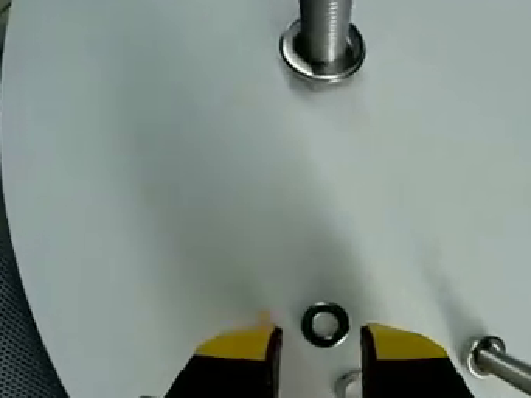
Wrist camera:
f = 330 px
Q1. How far off is the loose washer seen at (325, 324) from whoever took this picture? Use a full sentence.
A1. Along the camera's viewing axis, the loose washer seen at (325, 324) is 12.5 centimeters out.

Q2. Please work out how wide the loose washer seen at (325, 324) is. Use a full sentence.
A2. The span of the loose washer seen at (325, 324) from edge to edge is 2.0 centimeters.

